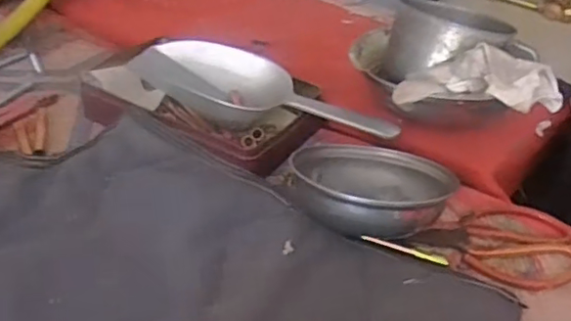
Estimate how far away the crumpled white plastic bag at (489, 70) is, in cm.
58.5
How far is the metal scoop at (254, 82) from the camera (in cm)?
66.3
